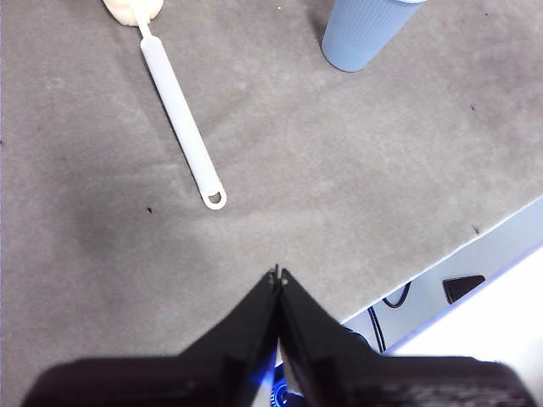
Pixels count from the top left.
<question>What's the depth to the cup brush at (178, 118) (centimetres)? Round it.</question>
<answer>33 cm.</answer>
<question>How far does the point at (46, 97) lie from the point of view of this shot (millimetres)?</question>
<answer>322 mm.</answer>
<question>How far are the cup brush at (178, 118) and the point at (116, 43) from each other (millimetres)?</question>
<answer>107 mm.</answer>
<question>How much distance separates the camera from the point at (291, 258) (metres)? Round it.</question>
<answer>0.33 m.</answer>
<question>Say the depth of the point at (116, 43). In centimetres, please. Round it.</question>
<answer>36 cm.</answer>
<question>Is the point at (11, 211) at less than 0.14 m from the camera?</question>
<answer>Nope.</answer>
